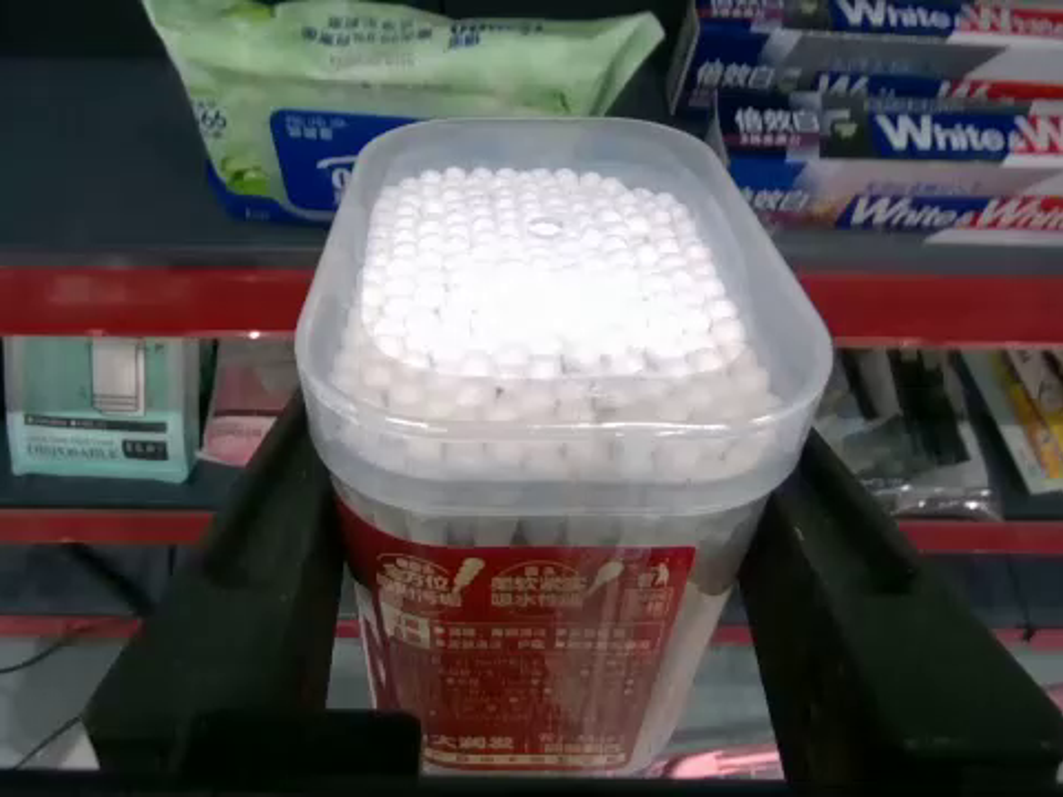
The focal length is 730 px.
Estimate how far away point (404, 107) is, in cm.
29.0
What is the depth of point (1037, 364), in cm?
77.5
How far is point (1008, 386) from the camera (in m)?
0.77
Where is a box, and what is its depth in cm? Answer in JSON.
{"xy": [944, 169], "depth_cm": 32.0}
